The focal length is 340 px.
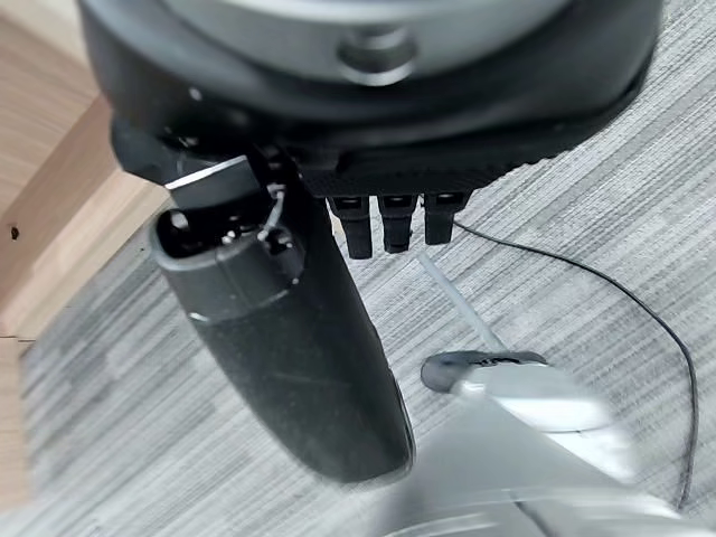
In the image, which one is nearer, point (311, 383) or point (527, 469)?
point (311, 383)

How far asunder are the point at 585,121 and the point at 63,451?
123.2 centimetres

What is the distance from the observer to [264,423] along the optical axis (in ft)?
0.254

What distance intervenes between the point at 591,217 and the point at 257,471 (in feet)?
2.442

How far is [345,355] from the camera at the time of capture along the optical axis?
0.227 feet

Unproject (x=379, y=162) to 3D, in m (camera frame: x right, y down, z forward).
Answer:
(0.004, -0.022, 0.064)

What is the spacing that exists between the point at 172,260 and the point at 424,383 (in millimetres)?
561

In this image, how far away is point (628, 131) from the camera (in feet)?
1.724

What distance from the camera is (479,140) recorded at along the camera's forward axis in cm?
5.7

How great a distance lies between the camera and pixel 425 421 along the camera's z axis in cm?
57.8

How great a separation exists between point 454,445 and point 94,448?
1012 millimetres

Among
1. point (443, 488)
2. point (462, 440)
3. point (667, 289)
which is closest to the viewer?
point (443, 488)

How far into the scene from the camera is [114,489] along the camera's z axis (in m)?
0.784

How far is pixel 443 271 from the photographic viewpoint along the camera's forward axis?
58.6 cm

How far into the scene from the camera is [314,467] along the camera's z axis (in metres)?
0.081

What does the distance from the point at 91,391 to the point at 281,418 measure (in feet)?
3.450

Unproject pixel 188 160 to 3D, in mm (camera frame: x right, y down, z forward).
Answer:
(-31, -22, 61)

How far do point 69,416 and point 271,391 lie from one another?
1.134 m

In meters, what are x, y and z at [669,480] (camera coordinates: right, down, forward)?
(0.434, 0.282, 0.466)

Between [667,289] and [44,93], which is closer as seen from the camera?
[667,289]

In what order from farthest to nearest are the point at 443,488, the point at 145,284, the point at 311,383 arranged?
the point at 145,284
the point at 443,488
the point at 311,383

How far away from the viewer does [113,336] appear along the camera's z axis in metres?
0.844

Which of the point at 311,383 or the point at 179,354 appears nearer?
the point at 311,383
